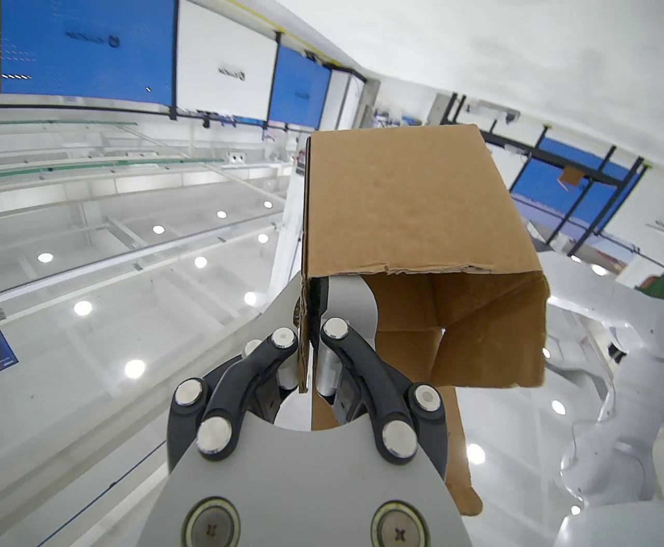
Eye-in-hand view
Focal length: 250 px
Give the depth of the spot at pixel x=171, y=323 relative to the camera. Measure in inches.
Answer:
144.8 inches.
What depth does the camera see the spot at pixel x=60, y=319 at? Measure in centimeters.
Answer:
298.8 centimeters.
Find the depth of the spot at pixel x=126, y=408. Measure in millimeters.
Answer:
2986 millimeters.
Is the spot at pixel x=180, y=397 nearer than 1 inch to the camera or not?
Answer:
No.
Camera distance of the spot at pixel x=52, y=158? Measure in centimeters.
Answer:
267.1 centimeters.
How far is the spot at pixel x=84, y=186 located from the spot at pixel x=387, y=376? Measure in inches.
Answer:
174.3 inches.
